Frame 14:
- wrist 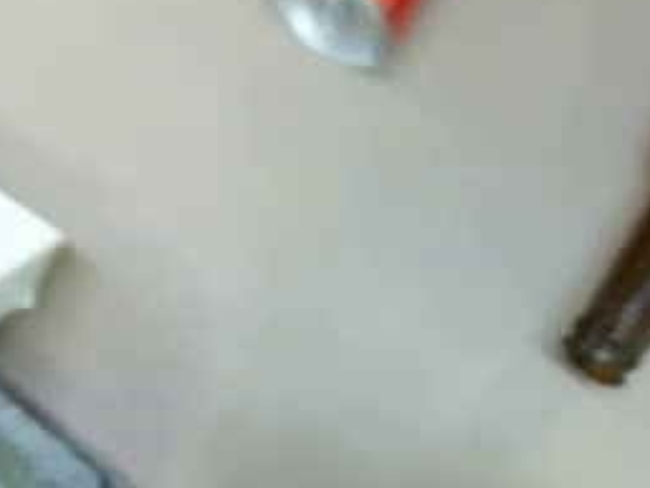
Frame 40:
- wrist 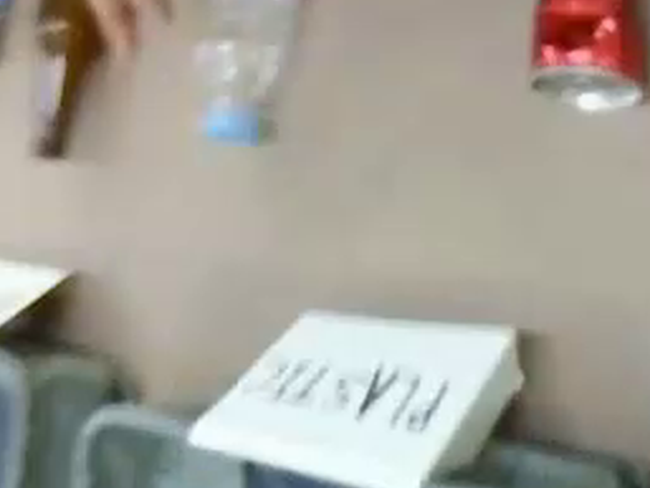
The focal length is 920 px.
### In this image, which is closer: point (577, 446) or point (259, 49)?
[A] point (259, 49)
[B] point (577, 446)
B

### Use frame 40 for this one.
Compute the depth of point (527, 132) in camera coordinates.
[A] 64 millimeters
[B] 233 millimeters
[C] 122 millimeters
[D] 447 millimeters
D

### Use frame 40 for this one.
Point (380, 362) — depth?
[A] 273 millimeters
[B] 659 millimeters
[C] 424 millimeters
C

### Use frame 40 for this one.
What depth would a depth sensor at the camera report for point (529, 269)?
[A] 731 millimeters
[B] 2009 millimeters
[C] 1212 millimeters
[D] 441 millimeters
D

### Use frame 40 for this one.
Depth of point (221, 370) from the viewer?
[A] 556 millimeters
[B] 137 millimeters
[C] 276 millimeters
A

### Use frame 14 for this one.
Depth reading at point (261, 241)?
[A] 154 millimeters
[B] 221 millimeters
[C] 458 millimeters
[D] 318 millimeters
D

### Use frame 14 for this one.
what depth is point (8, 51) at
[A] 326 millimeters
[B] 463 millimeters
A

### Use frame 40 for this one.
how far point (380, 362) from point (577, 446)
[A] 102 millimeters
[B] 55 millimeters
A

